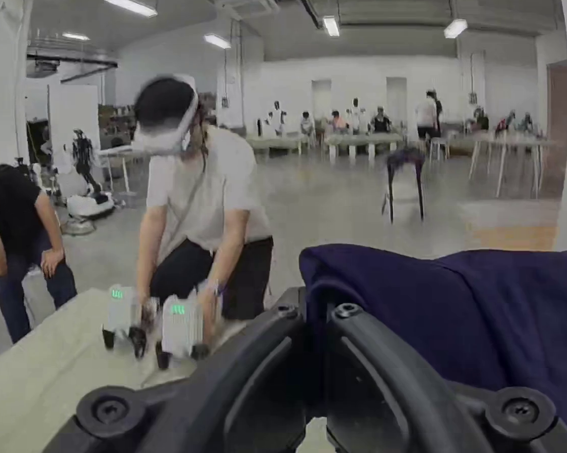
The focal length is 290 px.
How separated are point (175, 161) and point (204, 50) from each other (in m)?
9.555

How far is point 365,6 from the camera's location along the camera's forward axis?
710.8 centimetres

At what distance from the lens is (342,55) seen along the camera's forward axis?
7.180m

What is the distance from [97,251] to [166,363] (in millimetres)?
2429

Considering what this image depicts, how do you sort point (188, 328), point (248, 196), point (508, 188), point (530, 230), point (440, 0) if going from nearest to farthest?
point (188, 328)
point (248, 196)
point (530, 230)
point (508, 188)
point (440, 0)

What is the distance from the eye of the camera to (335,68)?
736.1 centimetres

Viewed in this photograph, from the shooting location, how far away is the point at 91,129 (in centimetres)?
436.4

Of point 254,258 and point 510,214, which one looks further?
point 510,214

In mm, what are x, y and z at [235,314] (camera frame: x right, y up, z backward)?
(-163, -297, -942)

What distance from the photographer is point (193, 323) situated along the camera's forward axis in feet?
2.357

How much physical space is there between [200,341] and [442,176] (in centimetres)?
491.0

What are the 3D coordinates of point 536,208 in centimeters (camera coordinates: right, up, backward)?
(297.4, 7.5, -252.7)

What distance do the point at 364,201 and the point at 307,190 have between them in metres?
0.980

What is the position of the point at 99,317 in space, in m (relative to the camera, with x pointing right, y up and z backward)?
(-0.677, -0.357, -0.914)

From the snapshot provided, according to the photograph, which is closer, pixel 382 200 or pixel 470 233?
pixel 470 233

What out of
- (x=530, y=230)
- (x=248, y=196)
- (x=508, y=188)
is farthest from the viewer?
(x=508, y=188)

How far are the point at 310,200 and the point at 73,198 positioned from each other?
10.616 feet

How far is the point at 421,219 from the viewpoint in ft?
9.151

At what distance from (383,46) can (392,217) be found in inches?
265.34

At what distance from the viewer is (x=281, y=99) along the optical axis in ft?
26.258

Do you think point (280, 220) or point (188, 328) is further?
point (280, 220)

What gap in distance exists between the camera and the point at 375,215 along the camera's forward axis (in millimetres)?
3068

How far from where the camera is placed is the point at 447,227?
2.513 m
